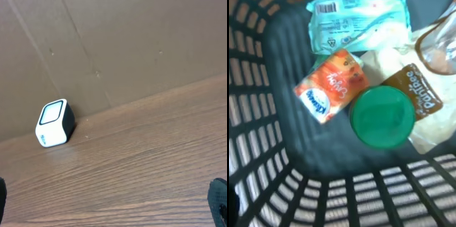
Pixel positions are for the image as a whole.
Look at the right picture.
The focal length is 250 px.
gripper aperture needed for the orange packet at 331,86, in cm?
~5.4 cm

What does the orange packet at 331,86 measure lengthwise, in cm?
~7.8 cm

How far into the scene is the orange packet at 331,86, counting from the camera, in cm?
~28.5 cm

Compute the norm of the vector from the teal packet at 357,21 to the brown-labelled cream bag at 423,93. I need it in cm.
~12.4 cm

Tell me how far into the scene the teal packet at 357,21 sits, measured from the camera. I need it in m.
~0.299 m

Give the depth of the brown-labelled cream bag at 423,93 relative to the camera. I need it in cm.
~32.6 cm

